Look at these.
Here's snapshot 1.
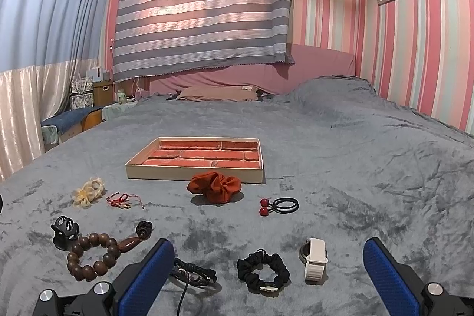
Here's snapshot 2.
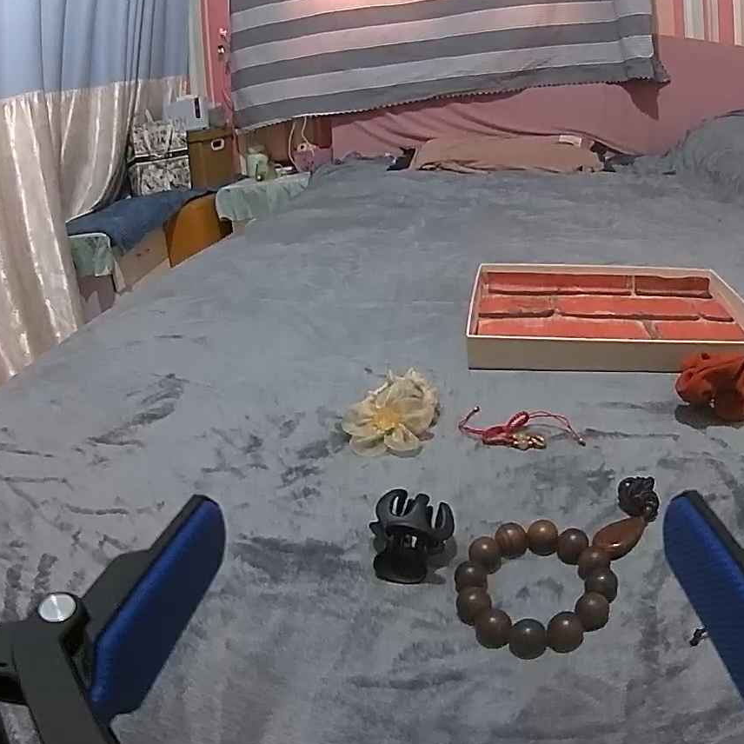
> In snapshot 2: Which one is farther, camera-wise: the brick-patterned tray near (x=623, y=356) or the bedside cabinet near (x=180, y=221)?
The bedside cabinet
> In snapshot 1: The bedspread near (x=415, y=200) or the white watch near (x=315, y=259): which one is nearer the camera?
The white watch
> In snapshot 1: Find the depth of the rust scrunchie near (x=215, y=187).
About 15.8 inches
